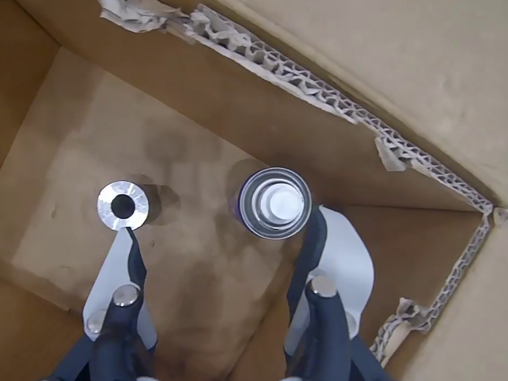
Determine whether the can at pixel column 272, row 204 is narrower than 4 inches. yes
